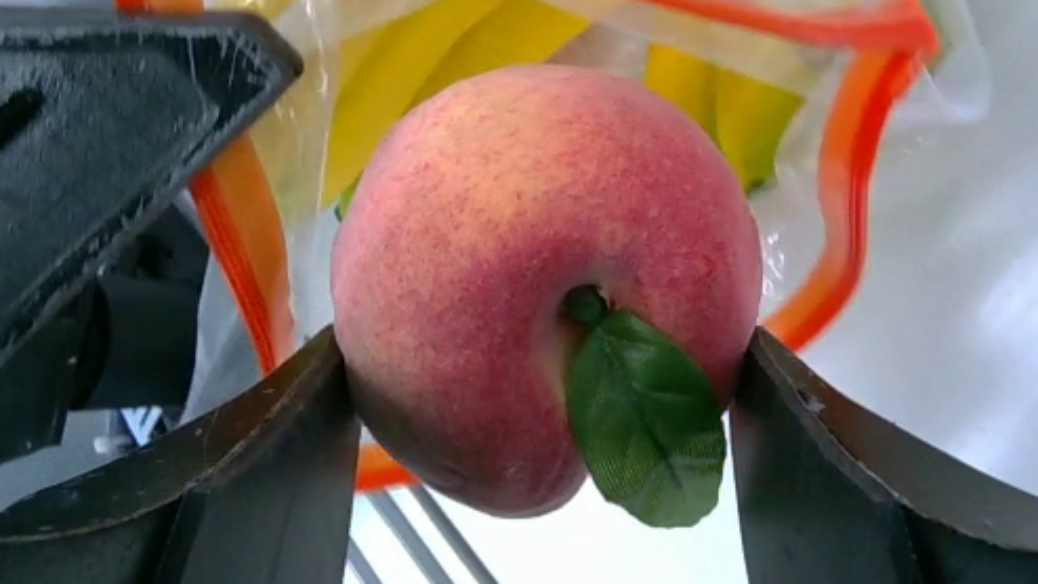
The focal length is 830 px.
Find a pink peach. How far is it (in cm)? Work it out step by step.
Location: (532, 278)
Edges: (353, 388), (726, 164)
Span in pixels = √((726 - 353)² + (388 - 164)²) = 435 px
Real span ≈ 6.4 cm
Depth = focal length · real span / span in pixels = 830 · 6.4 / 435 = 12.2 cm
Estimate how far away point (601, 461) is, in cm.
11.3
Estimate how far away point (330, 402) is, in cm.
11.4
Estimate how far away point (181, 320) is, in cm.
38.5
